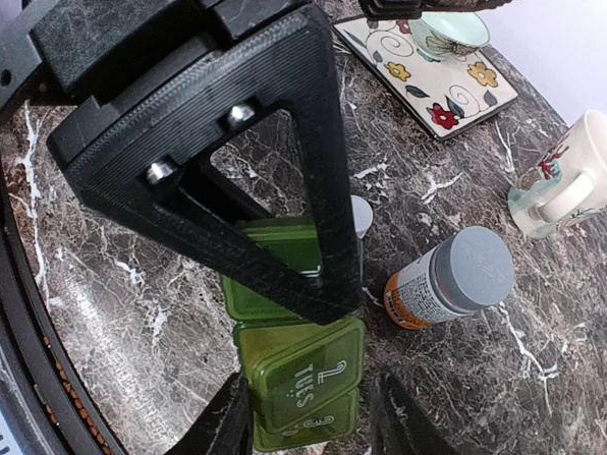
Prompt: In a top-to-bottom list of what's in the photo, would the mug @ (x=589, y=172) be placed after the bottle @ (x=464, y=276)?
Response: No.

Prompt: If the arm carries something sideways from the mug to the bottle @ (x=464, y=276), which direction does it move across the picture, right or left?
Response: Left.

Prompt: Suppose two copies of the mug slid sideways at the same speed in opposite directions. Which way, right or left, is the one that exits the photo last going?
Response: Left.

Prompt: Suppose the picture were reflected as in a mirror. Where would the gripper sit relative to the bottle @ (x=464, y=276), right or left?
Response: Right.

